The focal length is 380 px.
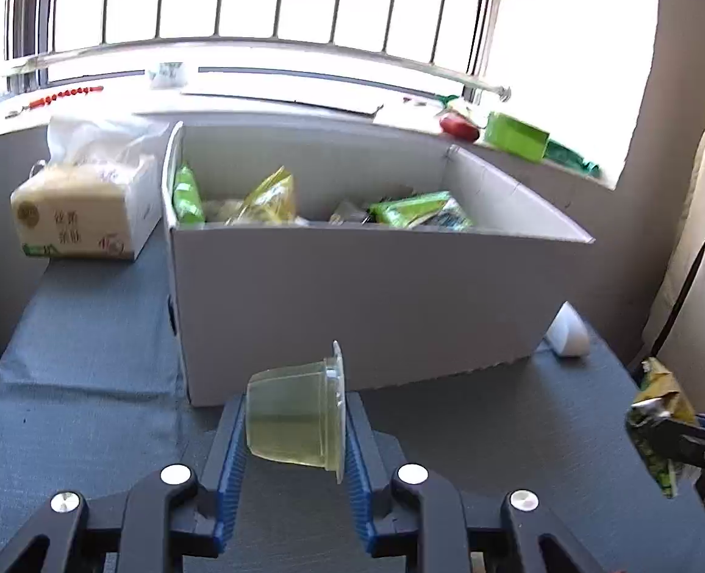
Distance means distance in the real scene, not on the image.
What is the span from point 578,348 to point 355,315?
0.843ft

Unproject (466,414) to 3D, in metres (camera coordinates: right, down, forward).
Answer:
(0.082, 0.087, 0.243)

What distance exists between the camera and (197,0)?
0.577 meters

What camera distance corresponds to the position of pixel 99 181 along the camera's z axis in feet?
0.850

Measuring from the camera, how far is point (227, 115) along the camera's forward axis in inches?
14.37

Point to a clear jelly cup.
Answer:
[296, 418]

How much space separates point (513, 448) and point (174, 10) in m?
0.917

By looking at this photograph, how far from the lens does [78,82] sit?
0.633 m

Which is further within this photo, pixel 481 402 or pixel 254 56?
pixel 254 56

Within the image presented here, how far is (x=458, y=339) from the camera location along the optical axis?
24.3 cm

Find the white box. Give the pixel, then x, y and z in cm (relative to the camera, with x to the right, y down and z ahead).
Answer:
(363, 305), at (0.5, 1.0, 19.2)

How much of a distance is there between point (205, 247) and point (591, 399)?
1.092ft

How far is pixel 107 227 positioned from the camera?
275 mm

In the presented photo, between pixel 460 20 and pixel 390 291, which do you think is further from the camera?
pixel 460 20

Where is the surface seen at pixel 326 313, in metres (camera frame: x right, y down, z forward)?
(-0.013, 0.014, 0.187)

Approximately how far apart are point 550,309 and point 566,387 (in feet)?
0.257

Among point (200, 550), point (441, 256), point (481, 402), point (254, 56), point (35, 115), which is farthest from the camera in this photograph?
point (254, 56)

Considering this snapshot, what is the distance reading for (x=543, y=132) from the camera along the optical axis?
1.552 feet

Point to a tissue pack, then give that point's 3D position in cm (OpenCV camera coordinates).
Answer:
(82, 214), at (-23.2, -6.8, 26.2)

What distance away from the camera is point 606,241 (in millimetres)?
676
